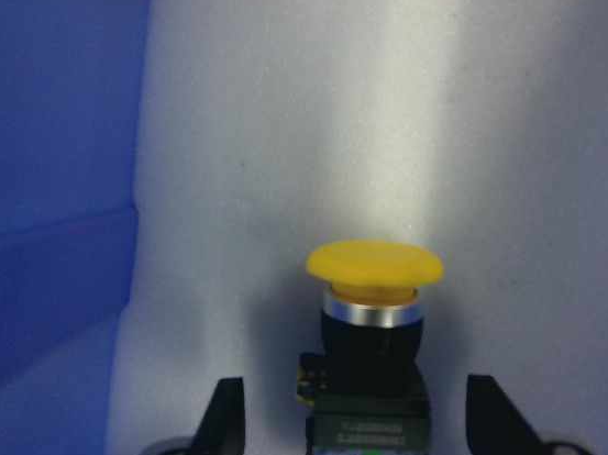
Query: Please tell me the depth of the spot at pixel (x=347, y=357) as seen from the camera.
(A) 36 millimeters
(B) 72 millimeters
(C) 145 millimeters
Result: C
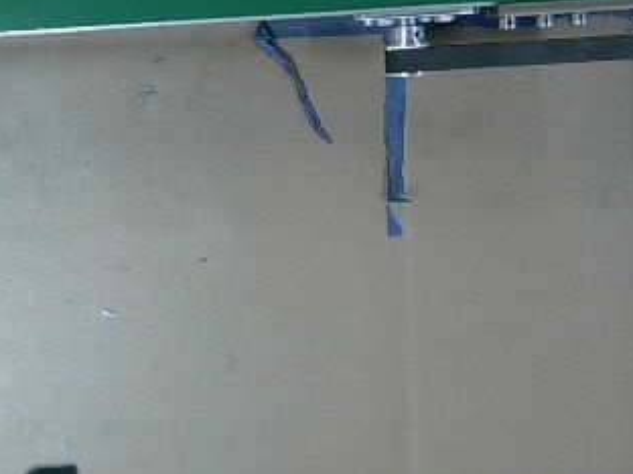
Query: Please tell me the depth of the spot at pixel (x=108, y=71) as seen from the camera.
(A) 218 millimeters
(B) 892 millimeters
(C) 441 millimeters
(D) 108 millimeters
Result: C
